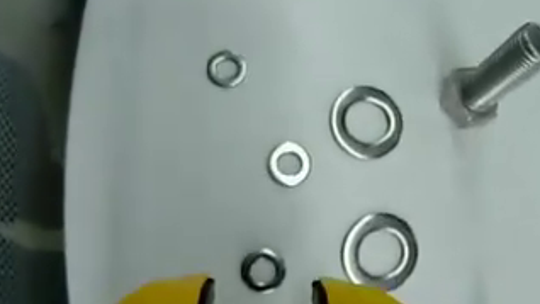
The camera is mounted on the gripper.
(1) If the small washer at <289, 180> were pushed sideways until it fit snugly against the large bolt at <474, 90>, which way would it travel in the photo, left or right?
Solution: Right
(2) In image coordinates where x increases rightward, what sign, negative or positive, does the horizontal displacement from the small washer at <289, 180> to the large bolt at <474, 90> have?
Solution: Positive
